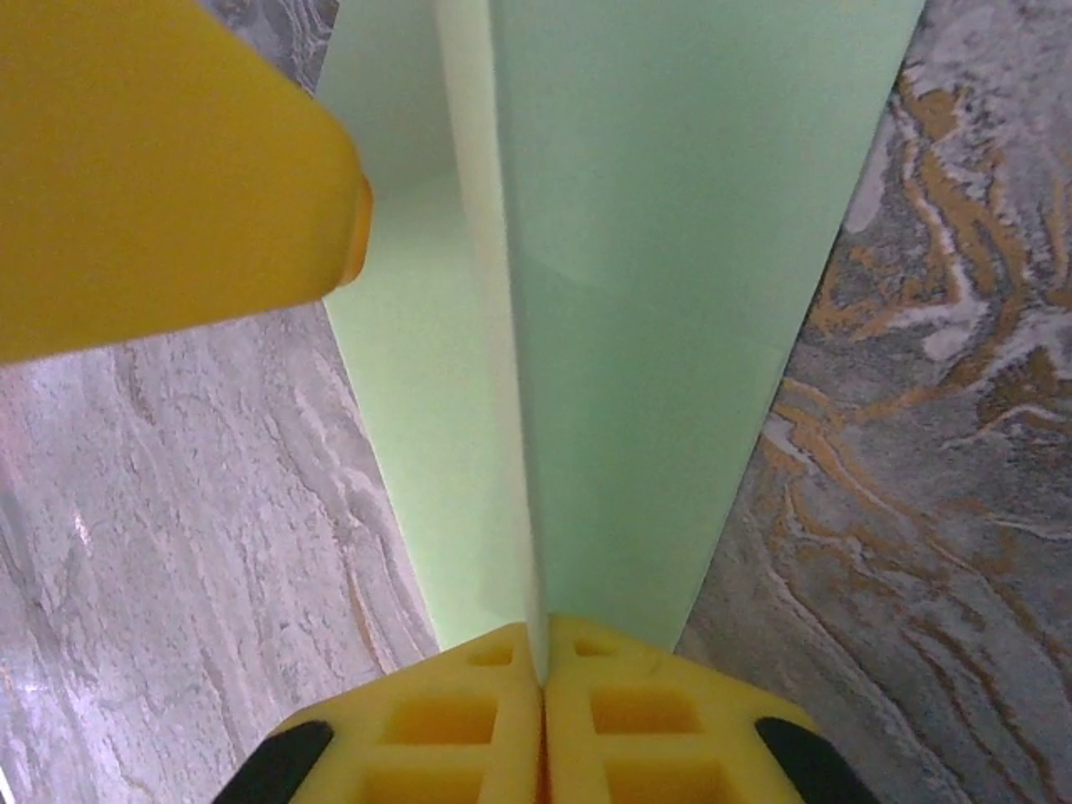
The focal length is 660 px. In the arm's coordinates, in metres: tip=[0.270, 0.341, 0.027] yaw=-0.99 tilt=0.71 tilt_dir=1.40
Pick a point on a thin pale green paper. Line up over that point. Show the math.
Thin pale green paper: at (682, 141)
Spot straight below the gripper: (579, 630)
Gap right in the picture ≈ 0.019 m
Gap up in the picture ≈ 0.071 m
Picture right, in the arm's axes = (cos(yaw), sin(yaw)) = (cos(-0.99), sin(-0.99)) = (0.549, -0.836)
Picture up, in the arm's axes = (-sin(yaw), cos(yaw)) = (0.836, 0.549)
Move = gap right · picture right + gap up · picture up = 0.019 · (0.549, -0.836) + 0.071 · (0.836, 0.549) = (0.070, 0.023) m
Target = tip + move = (0.270, 0.341) + (0.070, 0.023) = (0.340, 0.364) m
Length of the move = √(0.070² + 0.023²) = 0.074 m
Lined up before moving (within 0.02 m)? 0.074 ≥ 0.02, so no
